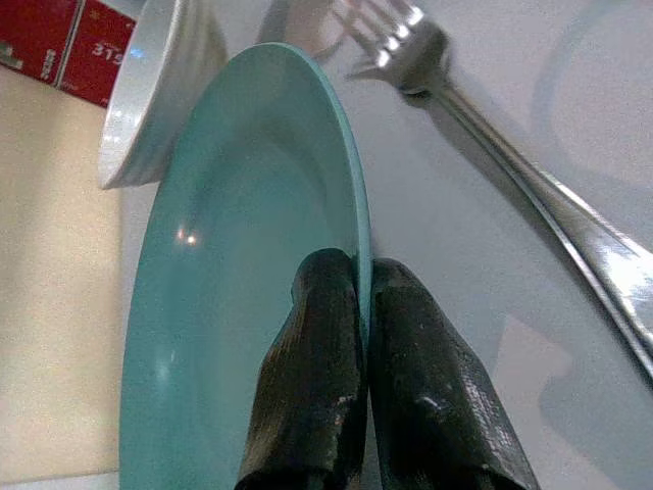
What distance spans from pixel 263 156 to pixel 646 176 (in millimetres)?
122

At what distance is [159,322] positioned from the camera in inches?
8.49

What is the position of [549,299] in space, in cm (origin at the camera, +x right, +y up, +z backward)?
(5.6, -1.5, -10.2)

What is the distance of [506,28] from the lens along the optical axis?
0.423 ft

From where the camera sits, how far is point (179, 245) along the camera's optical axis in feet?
0.719

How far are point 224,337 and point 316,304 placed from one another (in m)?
0.119

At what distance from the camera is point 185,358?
203mm

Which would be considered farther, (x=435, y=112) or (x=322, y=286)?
(x=435, y=112)

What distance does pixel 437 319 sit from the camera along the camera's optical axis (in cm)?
7.0

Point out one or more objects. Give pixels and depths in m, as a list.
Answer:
- fork (509, 153): 0.117 m

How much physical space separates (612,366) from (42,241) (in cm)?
52.2

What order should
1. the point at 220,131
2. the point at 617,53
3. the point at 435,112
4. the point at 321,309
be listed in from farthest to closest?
the point at 220,131
the point at 435,112
the point at 617,53
the point at 321,309

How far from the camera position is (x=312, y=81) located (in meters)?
0.112

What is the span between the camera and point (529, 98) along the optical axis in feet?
0.389

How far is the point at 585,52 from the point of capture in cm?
11.1

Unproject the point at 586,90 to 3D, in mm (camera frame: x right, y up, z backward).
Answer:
(69, 40, -108)

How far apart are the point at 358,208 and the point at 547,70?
77 millimetres

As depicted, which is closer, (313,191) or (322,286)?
(322,286)
